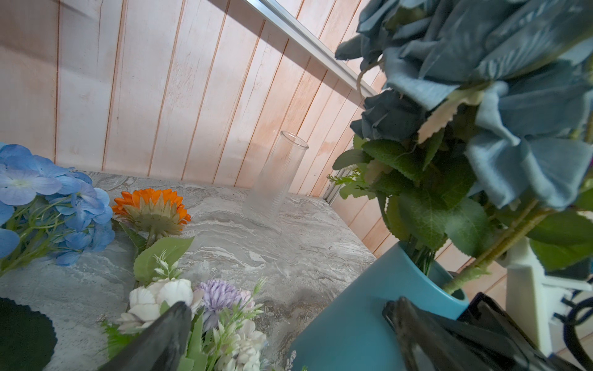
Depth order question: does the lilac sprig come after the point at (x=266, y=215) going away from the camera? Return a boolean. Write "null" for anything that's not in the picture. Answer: False
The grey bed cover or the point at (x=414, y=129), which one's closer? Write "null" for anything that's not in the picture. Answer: null
